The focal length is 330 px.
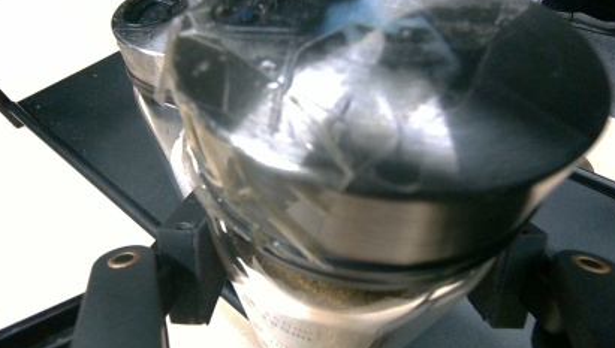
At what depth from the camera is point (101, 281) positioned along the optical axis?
60 millimetres

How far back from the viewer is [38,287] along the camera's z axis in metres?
0.198

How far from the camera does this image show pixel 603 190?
242mm

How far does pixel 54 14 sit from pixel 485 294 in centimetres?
49.4

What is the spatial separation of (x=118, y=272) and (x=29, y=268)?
0.668 ft

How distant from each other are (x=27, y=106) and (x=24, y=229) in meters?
0.123

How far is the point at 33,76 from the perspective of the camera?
306 mm

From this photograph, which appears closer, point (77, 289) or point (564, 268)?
point (564, 268)

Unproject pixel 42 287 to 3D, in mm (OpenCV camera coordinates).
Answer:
(-163, 70, 198)

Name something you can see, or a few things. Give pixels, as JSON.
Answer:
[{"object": "glass spice jar", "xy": [379, 218]}]

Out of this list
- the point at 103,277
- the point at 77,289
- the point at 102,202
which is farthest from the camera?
the point at 102,202

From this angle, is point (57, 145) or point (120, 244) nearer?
point (120, 244)

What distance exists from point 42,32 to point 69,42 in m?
0.039

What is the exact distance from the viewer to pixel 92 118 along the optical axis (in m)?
0.273

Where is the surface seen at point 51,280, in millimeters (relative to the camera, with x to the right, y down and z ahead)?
(-160, 66, 201)

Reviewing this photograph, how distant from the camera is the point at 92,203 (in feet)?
0.767

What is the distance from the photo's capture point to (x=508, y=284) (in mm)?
74

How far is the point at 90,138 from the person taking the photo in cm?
26.0
